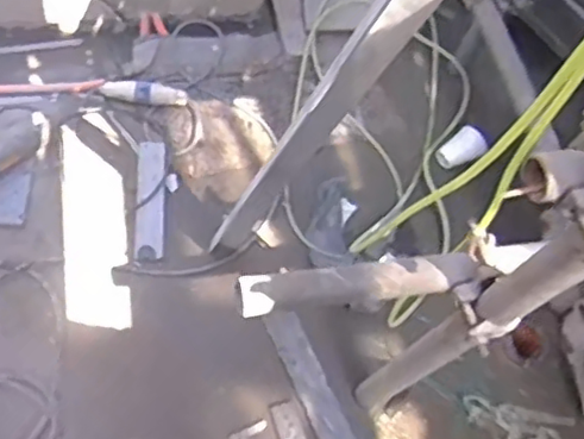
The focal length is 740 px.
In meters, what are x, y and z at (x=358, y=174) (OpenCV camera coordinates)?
(0.150, -0.109, 1.762)

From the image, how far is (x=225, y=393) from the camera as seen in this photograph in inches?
58.52

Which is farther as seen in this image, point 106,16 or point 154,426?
point 106,16

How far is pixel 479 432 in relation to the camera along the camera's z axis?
1.601 meters

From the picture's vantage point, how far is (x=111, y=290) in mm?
1498

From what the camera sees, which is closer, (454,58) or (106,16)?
(106,16)

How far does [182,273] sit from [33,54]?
645mm

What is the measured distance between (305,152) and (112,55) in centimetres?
51.6

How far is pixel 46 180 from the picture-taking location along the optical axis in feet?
5.123

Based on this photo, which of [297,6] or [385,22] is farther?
[297,6]

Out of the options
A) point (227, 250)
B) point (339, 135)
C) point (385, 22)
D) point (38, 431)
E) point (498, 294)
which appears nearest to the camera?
point (385, 22)

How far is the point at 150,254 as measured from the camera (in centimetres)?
155.9

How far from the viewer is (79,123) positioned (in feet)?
5.366

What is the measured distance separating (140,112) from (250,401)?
673 millimetres

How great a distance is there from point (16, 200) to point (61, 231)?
0.392 ft

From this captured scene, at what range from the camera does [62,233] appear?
1543 millimetres

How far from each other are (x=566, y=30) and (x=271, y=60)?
2.235 ft

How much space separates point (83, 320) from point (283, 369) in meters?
0.412

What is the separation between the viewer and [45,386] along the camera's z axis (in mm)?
1414

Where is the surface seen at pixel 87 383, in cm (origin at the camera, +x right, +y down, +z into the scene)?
(-39.9, 31.9, 143.3)

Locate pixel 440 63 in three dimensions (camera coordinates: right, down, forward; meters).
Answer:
(0.369, -0.396, 1.910)

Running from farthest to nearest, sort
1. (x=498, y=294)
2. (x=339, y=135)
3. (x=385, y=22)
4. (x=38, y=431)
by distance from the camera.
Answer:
1. (x=339, y=135)
2. (x=38, y=431)
3. (x=498, y=294)
4. (x=385, y=22)

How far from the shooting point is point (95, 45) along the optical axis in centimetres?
169.3
